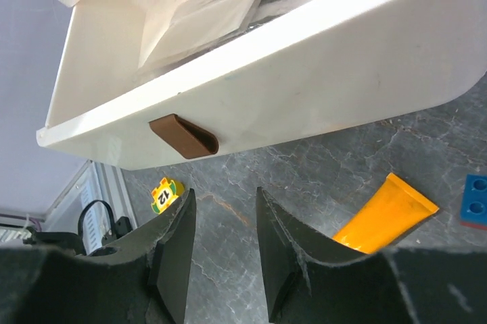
For a person standing where the camera is and facing the same way, which hand, right or left, is farther from the orange tube?
Options: right | left
left
If we cropped this photo down to only its left half, would the orange tube still be in it?
Options: no | yes
no
